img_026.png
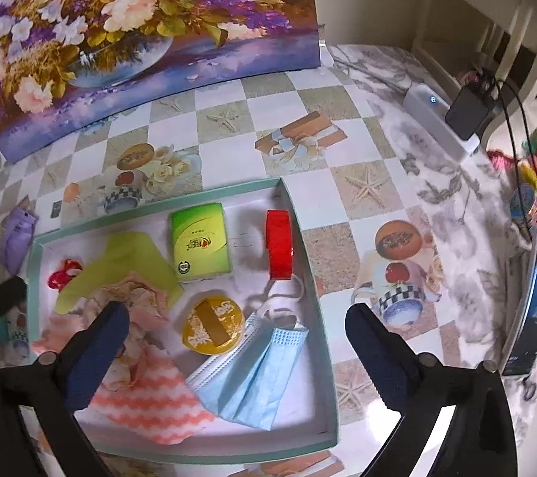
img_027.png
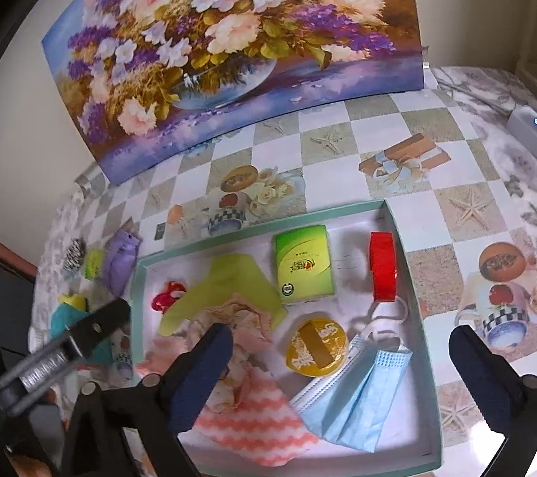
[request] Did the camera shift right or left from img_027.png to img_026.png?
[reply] right
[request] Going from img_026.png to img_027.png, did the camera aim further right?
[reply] no
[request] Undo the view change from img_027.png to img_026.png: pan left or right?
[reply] left
